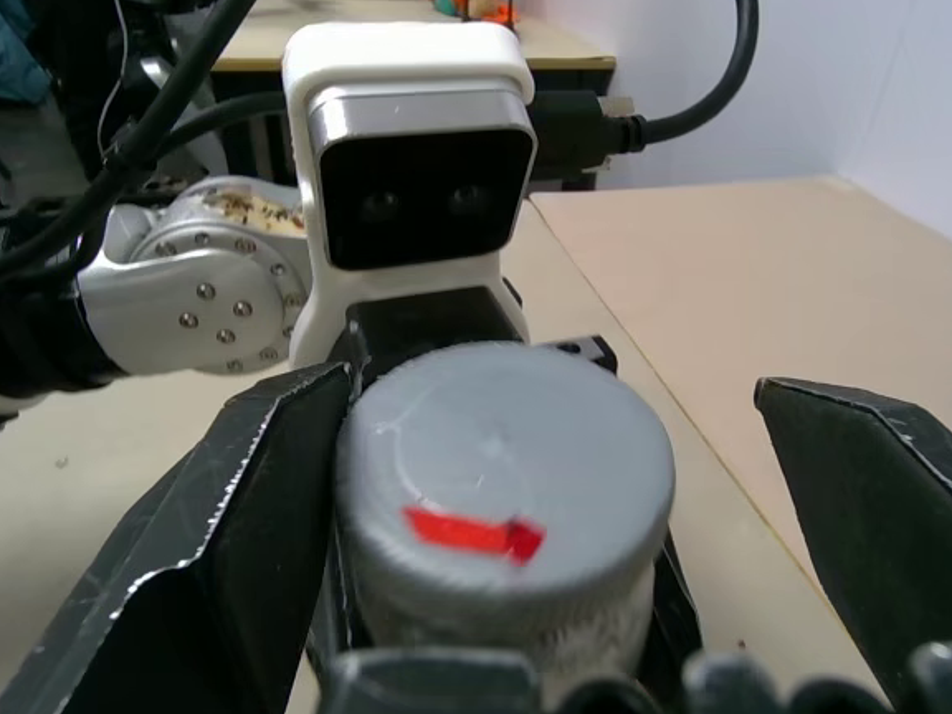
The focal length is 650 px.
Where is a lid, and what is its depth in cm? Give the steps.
Position in the image: (503, 456)
Edge pixels: (337, 486), (673, 486)
Apparent span = 673 − 337 = 336 px
True span ≈ 4.3 cm
Distance from the camera = focal length × true span ÷ apparent span = 650 × 4.3 ÷ 336 = 8.3 cm
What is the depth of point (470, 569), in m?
0.071
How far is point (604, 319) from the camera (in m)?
0.477
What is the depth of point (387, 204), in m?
0.123
